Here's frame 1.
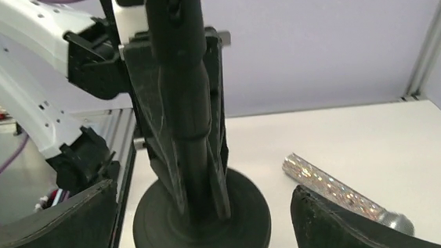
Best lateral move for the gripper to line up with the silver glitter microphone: right.
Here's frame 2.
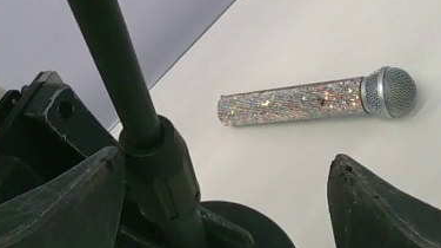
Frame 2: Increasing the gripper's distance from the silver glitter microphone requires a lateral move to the left.
